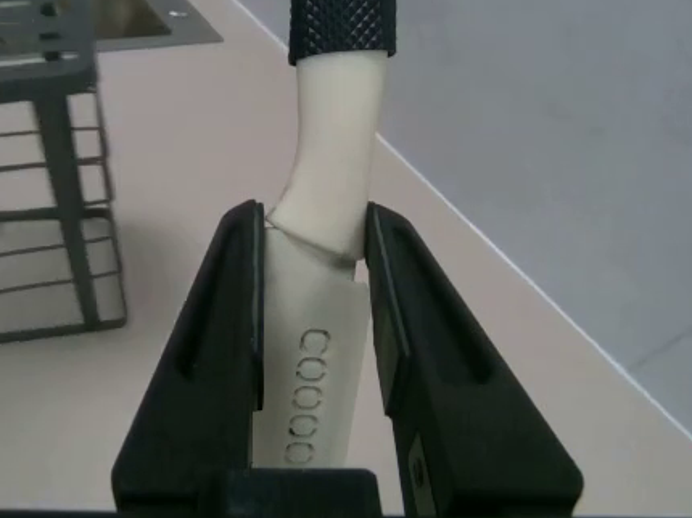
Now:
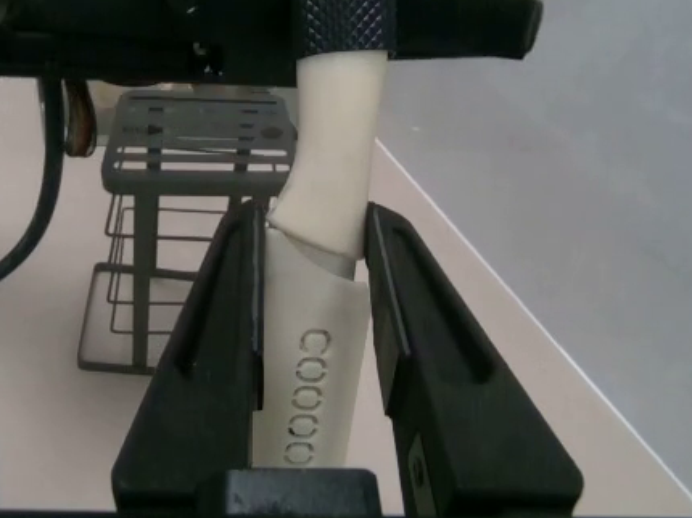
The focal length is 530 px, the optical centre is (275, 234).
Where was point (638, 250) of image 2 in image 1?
[548, 110]
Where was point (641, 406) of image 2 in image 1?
[560, 276]
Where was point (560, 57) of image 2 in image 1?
out of view
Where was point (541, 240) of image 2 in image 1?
[448, 115]
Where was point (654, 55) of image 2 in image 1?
out of view
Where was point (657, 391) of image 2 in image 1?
[575, 259]
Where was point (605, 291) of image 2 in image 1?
[518, 161]
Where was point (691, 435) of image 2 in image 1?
[609, 297]
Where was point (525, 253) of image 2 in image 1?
[433, 132]
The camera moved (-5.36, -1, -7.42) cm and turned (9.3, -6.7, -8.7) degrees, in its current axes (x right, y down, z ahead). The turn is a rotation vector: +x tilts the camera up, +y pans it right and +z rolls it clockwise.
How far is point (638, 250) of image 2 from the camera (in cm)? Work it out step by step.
In image 1: (548, 110)
Lens distortion: small
With the camera's turn undone = (548, 110) rotated by (-9.3, 6.7, 8.7) degrees = (636, 242)
Disparity in y = 242 − 250 = -8 px, too small to triangulate
Estimated depth ≈ 52.6 cm
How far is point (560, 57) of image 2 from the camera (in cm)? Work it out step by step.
In image 1: out of view, so can't triangulate
Estimated depth ≈ 58.7 cm
